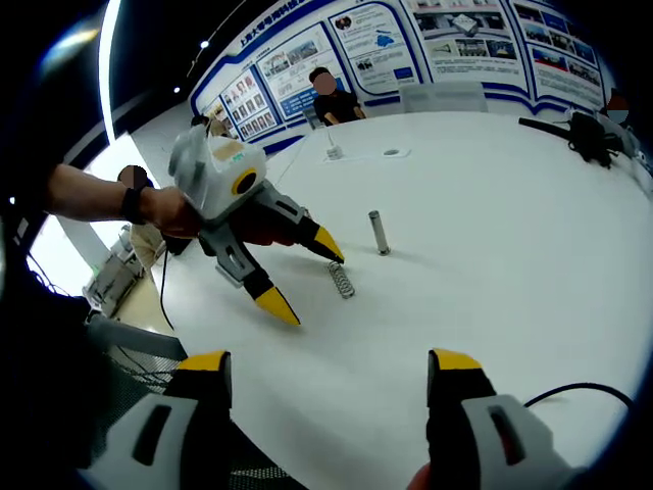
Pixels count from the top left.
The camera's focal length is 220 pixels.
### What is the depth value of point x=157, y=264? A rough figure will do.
It's about 0.60 meters away.

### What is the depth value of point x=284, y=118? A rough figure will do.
It's about 2.55 meters away.

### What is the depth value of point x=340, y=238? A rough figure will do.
It's about 0.31 meters away.

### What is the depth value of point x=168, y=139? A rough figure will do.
It's about 3.11 meters away.

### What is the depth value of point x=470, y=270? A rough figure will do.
It's about 0.19 meters away.

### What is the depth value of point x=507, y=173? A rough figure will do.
It's about 0.28 meters away.

